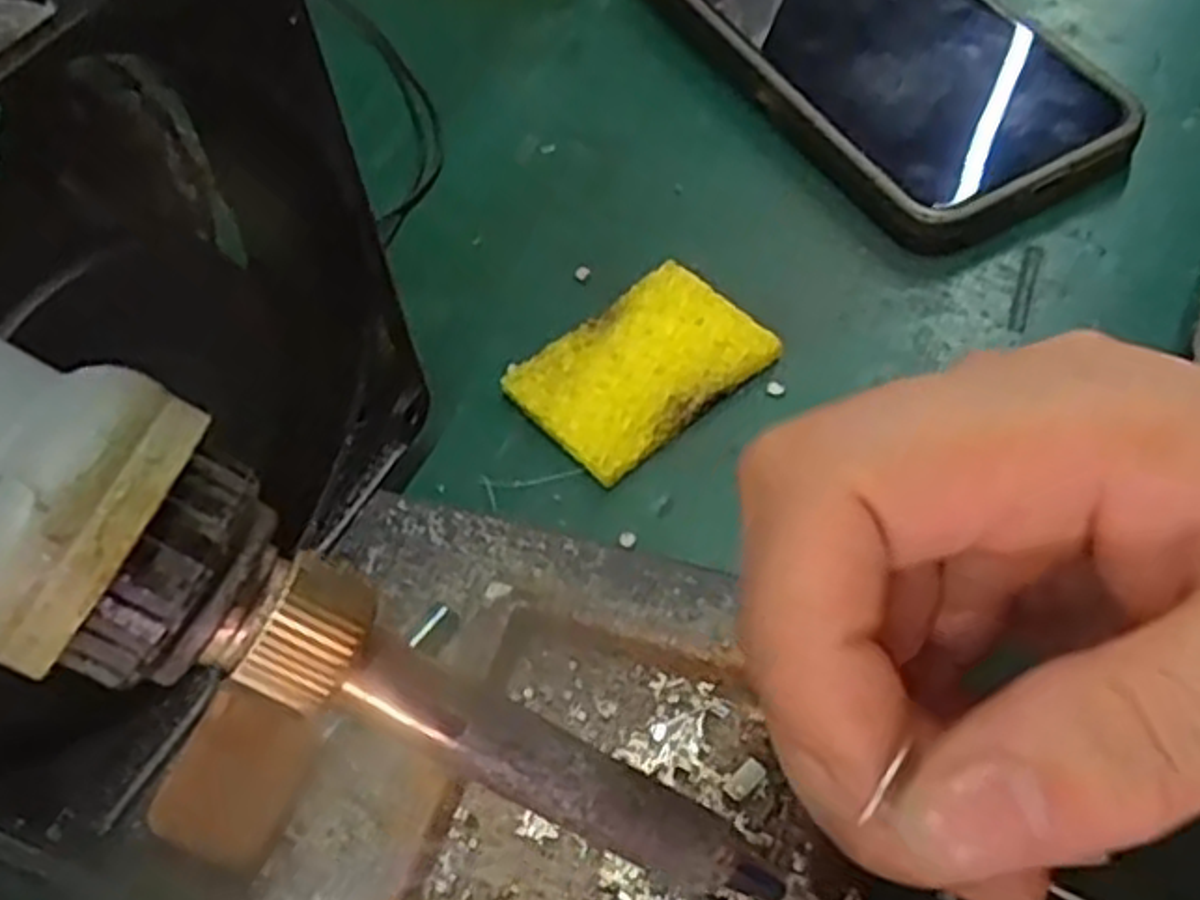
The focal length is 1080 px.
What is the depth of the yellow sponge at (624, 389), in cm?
25.9
